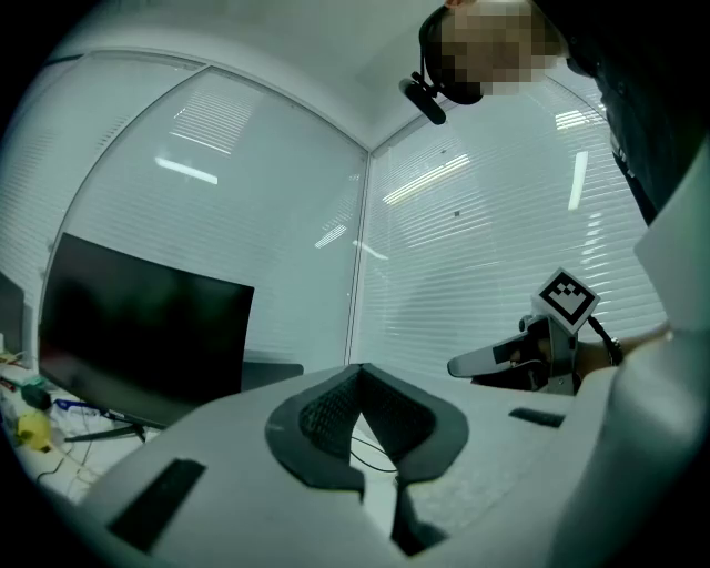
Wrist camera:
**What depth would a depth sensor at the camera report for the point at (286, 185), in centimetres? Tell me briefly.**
The point at (286, 185) appears at a camera distance of 63.4 cm.

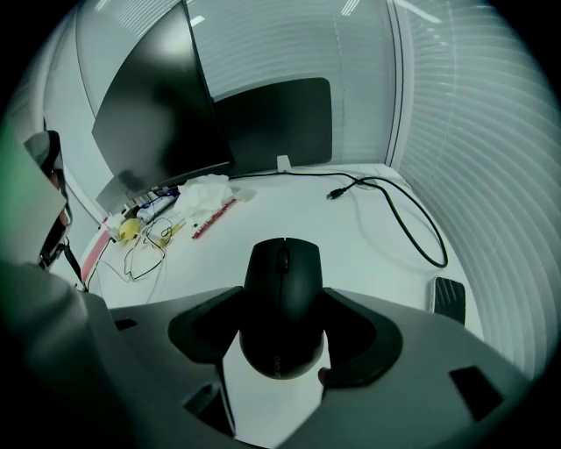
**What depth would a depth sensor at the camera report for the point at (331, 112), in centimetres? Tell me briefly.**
The point at (331, 112) appears at a camera distance of 26.9 cm.

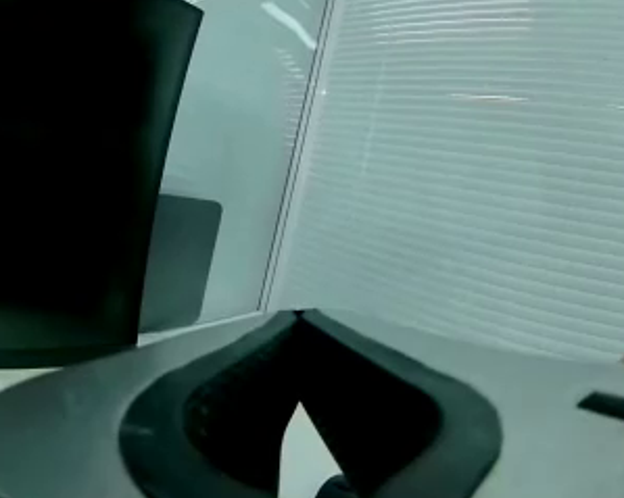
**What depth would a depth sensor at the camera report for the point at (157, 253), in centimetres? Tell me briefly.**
The point at (157, 253) appears at a camera distance of 47.3 cm.

